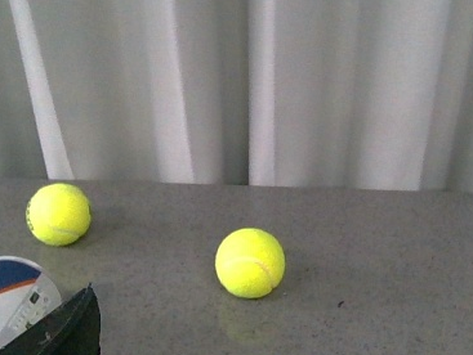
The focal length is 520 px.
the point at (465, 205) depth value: 26.0 inches.
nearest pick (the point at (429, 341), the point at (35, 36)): The point at (429, 341).
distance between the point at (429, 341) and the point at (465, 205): 10.6 inches.
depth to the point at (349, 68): 25.5 inches.
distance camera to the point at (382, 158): 27.0 inches.
